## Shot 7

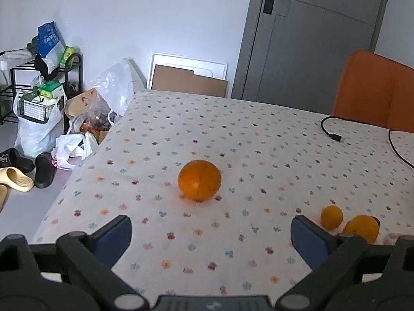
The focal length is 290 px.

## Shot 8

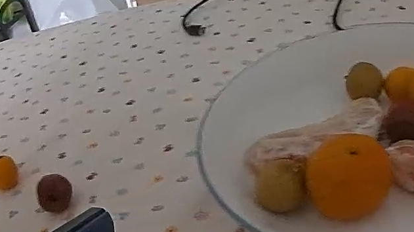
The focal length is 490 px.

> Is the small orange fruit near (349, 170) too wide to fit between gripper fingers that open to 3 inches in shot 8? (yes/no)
no
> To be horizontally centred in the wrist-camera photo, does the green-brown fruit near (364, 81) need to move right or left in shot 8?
left
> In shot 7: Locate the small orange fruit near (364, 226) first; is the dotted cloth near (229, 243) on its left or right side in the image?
left
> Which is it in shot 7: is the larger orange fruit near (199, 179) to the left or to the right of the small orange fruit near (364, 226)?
left
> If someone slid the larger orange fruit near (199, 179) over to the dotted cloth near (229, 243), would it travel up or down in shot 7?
down
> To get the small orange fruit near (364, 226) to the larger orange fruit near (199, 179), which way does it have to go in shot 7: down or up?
up
